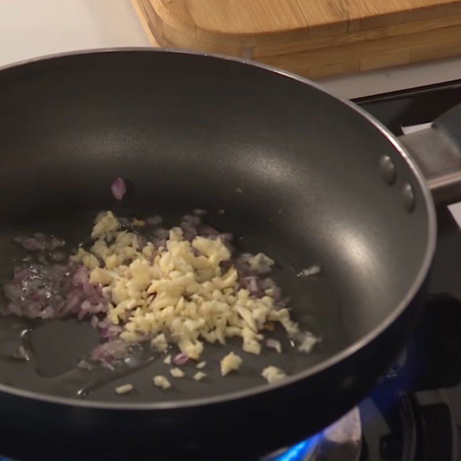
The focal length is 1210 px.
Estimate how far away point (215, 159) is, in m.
0.601
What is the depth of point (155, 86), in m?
0.592
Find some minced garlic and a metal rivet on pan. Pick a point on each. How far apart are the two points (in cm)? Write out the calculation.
Minced garlic: at (177, 291), depth ≈ 53.8 cm
Metal rivet on pan: at (408, 197), depth ≈ 52.4 cm
Gap in the image plane ≈ 10.9 cm
Depth gap = 53.8 - 52.4 = 1.4 cm
Distance = √(gap in the image plane² + depth gap²) = √(10.9² + 1.4²) = 11.0 cm
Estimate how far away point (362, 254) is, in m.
0.558
